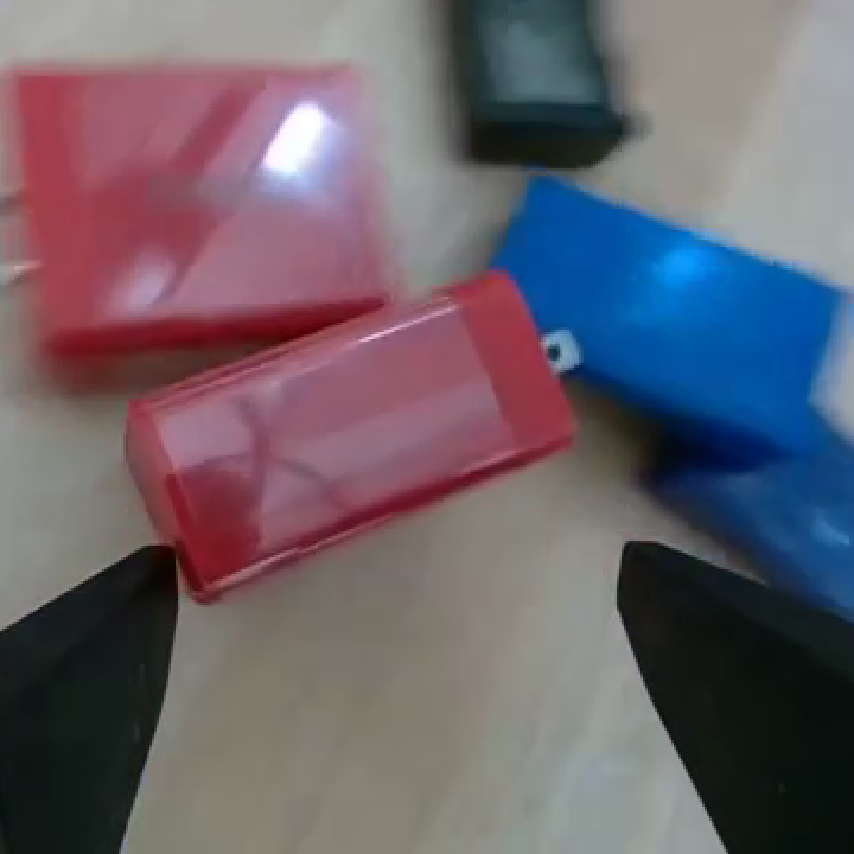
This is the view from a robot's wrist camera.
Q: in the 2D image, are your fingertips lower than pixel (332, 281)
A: yes
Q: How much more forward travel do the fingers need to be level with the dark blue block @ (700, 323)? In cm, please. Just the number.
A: 4.2
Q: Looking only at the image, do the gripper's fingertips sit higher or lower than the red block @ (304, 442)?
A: lower
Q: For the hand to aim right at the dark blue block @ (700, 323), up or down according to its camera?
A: up
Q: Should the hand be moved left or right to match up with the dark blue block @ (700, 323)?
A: right
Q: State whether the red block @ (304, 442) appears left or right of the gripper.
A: left
